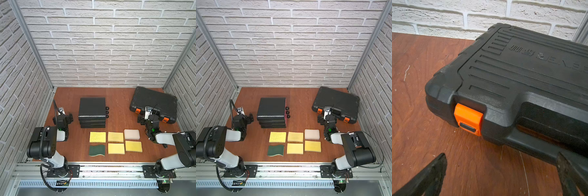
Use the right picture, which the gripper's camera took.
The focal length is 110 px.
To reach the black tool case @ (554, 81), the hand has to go right.
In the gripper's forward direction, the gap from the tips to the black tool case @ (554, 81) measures 9.4 cm.
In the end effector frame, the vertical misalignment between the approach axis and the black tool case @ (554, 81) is 3.3 cm up.
